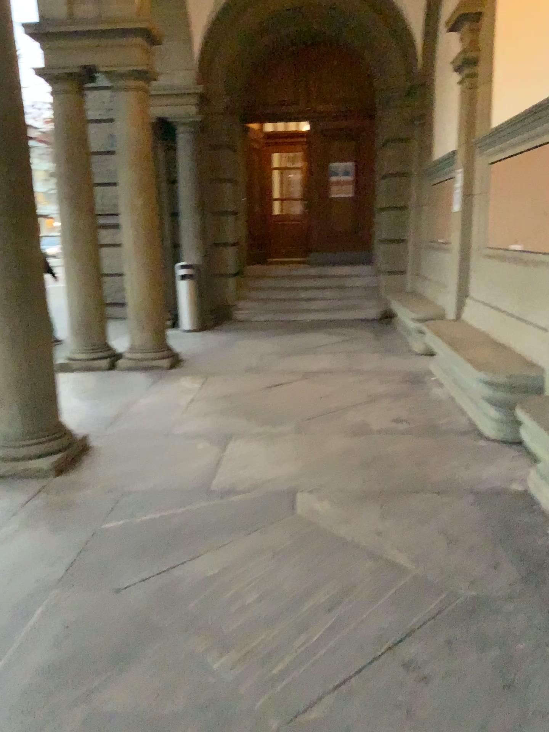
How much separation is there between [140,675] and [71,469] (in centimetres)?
198

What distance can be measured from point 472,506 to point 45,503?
2.30m

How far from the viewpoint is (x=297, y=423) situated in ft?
15.0

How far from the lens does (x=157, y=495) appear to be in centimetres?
343

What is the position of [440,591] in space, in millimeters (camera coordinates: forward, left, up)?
(2451, -673, -942)

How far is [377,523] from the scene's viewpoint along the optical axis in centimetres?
304

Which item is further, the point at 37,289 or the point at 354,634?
the point at 37,289

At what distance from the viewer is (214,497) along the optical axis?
11.1 feet

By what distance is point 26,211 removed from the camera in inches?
145

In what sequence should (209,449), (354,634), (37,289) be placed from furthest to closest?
(209,449), (37,289), (354,634)

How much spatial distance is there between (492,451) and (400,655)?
214 centimetres

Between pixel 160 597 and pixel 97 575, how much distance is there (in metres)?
0.35

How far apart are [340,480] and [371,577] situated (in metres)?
1.02

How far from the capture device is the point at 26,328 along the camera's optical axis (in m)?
3.77

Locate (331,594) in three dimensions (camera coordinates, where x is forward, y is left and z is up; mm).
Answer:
(2457, -236, -956)

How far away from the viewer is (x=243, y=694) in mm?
1940

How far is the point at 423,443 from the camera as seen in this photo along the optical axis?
4133mm

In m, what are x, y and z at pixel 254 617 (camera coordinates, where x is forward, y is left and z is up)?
(2.32, 0.07, -0.99)

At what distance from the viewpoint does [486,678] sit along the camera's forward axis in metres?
1.99

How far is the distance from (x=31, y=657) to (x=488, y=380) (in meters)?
3.23

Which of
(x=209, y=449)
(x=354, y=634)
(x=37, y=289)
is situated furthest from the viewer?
(x=209, y=449)
